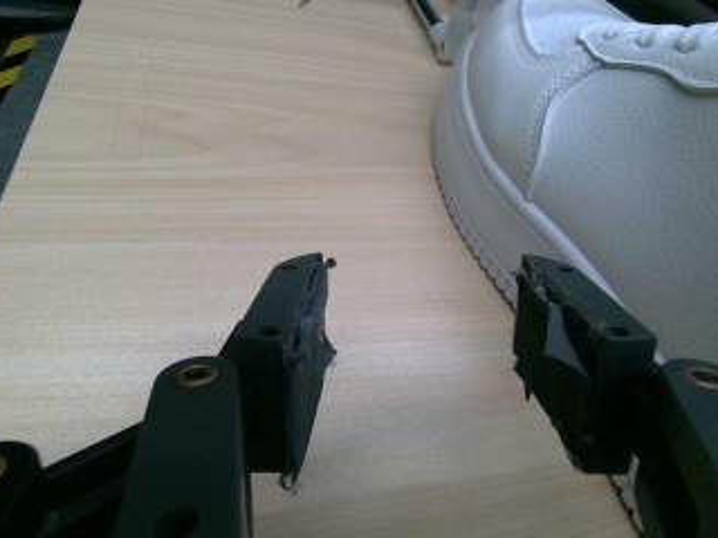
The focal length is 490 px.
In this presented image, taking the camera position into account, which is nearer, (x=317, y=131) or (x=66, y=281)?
(x=66, y=281)

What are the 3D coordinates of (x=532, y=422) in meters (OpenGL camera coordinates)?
(0.048, -0.043, -0.132)

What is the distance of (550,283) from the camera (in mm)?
90

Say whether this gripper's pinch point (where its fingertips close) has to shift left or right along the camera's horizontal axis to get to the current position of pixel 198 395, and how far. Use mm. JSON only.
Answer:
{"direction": "left", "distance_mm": 36}

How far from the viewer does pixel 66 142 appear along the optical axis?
0.17m

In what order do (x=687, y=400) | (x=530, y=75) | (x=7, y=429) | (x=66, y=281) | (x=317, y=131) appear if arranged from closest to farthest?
(x=687, y=400), (x=7, y=429), (x=66, y=281), (x=530, y=75), (x=317, y=131)

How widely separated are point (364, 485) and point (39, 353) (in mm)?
85

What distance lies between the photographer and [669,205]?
10.9cm

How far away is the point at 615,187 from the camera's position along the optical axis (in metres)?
0.12

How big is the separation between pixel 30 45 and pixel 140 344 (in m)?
1.38

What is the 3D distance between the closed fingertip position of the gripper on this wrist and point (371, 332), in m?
0.04

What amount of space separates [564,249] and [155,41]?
0.20 metres

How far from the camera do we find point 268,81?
22.3 centimetres

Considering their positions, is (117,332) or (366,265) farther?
(366,265)

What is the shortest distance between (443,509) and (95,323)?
0.10 meters

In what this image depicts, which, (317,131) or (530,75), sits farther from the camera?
(317,131)

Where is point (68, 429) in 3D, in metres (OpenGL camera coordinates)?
(-0.065, -0.036, -0.110)

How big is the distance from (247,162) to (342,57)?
104mm

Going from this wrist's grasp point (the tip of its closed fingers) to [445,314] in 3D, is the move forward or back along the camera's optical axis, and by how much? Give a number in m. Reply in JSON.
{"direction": "forward", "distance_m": 0.040}

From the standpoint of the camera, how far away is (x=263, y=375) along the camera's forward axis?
0.07 meters

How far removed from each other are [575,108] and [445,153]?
60 millimetres

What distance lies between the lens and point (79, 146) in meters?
0.17

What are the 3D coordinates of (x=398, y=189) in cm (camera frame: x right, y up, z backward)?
(1.5, 3.1, -18.9)

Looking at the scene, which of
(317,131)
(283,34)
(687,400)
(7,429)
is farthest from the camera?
(283,34)

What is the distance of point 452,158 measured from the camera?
186 mm

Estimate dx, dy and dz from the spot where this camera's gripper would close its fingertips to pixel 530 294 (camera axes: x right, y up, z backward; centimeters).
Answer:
(1.8, 0.1, 1.8)

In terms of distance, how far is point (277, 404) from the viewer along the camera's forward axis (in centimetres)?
7.2
